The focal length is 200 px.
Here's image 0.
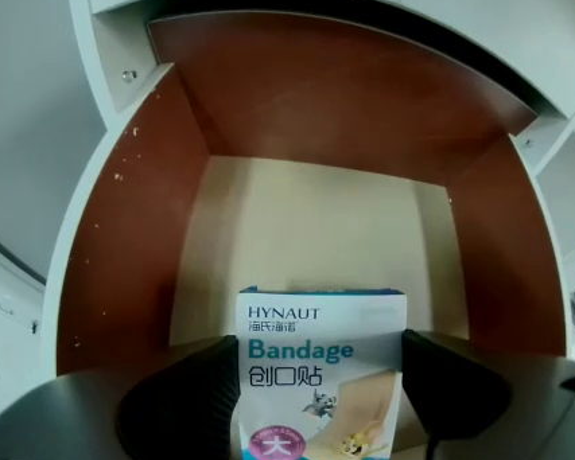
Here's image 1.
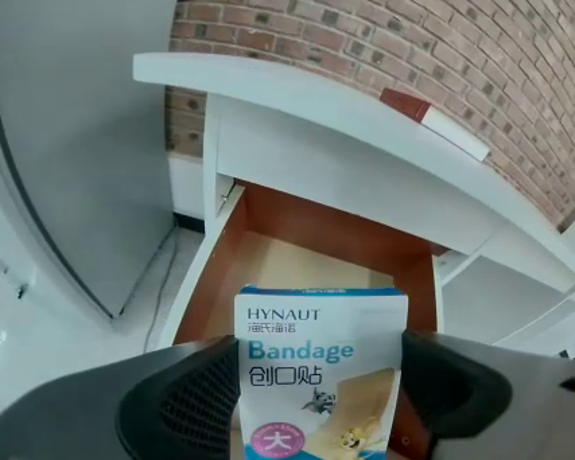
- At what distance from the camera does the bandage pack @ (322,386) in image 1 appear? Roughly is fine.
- 78 mm.
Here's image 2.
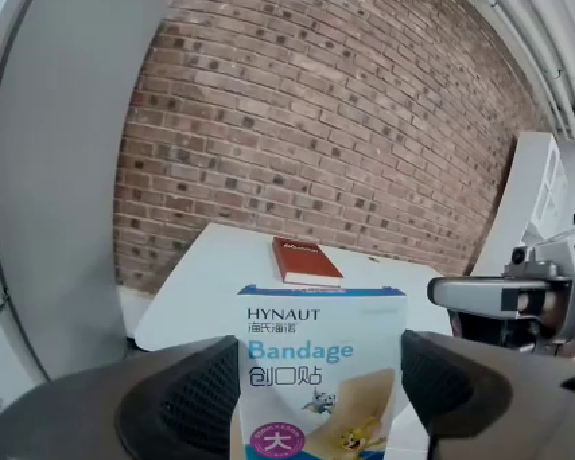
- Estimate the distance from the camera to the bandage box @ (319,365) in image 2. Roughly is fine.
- 80 mm.
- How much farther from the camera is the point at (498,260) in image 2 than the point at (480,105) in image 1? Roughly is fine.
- 503 mm.
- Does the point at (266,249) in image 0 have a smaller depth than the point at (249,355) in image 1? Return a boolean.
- False
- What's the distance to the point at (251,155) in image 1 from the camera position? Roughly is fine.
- 165 mm.
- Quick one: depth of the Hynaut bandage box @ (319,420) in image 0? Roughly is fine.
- 84 mm.
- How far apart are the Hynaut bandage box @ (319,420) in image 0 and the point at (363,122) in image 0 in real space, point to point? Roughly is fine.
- 206 mm.
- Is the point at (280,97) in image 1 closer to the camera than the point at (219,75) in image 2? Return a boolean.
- True
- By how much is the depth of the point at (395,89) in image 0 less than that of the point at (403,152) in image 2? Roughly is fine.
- 741 mm.
